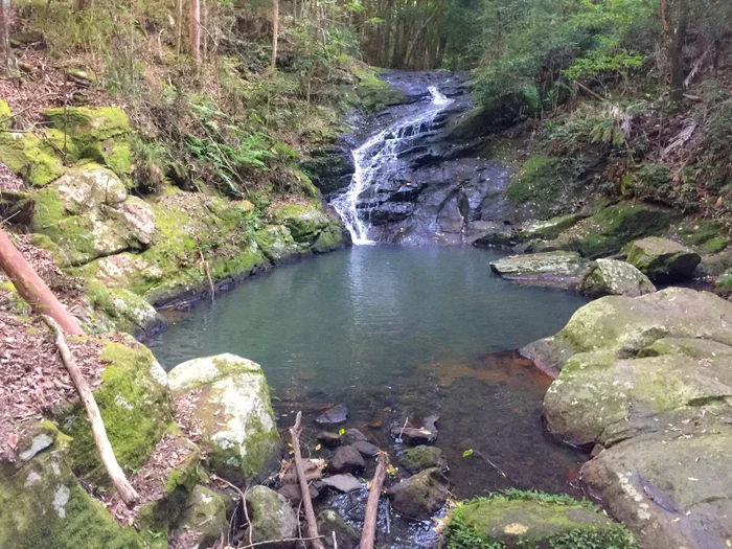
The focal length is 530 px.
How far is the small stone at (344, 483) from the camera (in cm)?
469.9
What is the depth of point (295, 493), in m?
4.477
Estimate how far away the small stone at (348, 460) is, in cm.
497.7
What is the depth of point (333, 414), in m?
6.043
